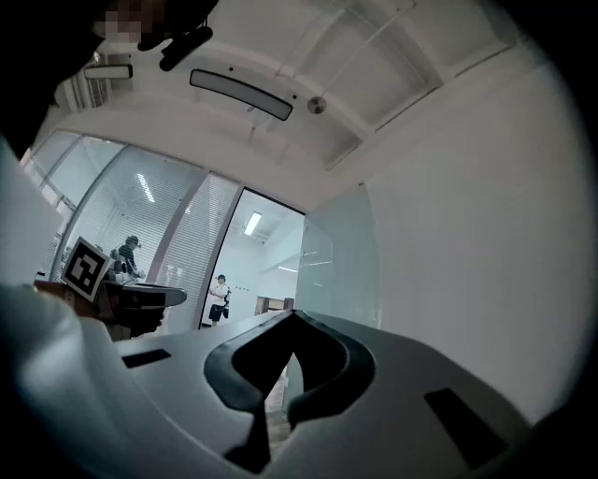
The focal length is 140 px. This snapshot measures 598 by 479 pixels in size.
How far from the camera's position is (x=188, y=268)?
1.013 meters

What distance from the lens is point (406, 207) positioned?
90.2 centimetres

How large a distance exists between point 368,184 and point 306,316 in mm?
1489

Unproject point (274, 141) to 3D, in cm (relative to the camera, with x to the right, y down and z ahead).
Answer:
(-39.5, -165.7, 205.7)

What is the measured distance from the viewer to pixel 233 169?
1.508 m

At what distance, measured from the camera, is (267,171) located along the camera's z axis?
1781 millimetres

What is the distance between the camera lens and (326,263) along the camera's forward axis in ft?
4.383

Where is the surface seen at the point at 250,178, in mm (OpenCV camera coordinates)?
(-580, -771, 1605)

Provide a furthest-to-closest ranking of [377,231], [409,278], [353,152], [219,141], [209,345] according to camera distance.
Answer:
[353,152] → [219,141] → [377,231] → [409,278] → [209,345]

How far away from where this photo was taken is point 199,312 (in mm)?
953

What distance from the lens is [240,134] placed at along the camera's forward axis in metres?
1.734

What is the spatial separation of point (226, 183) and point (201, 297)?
1.212 metres

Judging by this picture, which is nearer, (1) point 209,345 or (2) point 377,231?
(1) point 209,345

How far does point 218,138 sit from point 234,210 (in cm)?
113.9

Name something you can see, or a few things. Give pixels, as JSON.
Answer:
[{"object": "person", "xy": [218, 297]}]

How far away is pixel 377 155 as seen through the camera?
1.652m

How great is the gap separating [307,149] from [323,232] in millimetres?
1810

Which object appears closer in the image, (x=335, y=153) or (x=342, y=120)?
(x=342, y=120)
